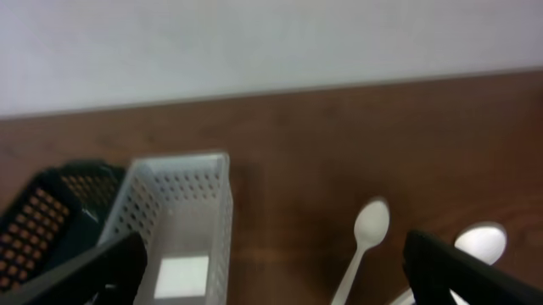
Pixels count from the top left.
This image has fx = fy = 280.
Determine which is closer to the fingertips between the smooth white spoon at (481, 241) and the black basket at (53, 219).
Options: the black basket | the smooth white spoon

the smooth white spoon

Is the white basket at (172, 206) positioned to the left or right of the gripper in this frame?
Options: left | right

left

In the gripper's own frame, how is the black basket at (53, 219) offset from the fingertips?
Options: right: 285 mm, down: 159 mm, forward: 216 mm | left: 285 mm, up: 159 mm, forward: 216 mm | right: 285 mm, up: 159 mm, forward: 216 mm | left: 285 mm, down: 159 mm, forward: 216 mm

left: 285 mm, down: 159 mm, forward: 216 mm

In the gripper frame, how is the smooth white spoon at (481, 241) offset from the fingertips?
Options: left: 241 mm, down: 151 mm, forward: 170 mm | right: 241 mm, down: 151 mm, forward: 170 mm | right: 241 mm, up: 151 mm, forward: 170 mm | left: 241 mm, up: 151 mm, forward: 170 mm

right: 241 mm, down: 151 mm, forward: 170 mm

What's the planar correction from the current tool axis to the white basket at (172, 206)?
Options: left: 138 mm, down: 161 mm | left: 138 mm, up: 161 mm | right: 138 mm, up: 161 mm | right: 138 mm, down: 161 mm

left: 138 mm, down: 161 mm

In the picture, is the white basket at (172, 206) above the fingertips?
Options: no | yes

yes

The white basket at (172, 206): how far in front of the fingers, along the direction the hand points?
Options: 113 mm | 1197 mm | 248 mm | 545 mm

248 mm

